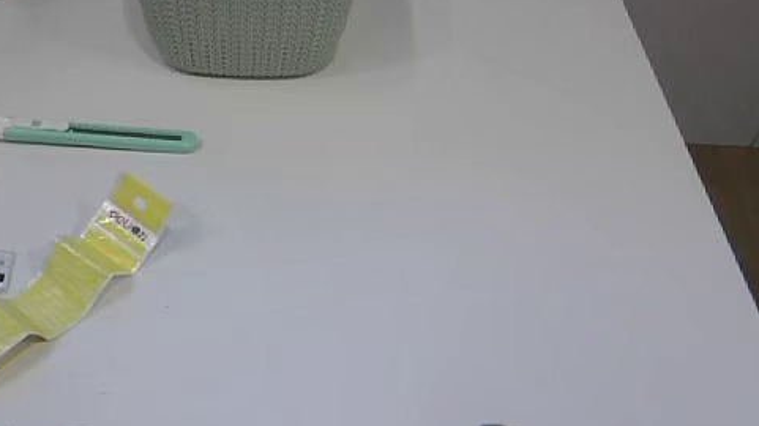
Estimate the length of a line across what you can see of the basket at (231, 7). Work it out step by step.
Physical size ≈ 13.2 cm
Opposite edges: (142, 8), (349, 8)
Size in pixels = 349 - 142 = 207 px
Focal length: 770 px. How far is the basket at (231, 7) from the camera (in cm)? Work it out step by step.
Distance = focal length × physical size / size in pixels = 770 × 13.2 / 207 = 49.1 cm
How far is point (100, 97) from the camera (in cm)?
51.7
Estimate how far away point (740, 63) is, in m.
1.483
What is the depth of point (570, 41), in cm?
58.3
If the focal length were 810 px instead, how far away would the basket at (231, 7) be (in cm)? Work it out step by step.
Distance = focal length × physical size / size in pixels = 810 × 13.2 / 207 = 51.7 cm
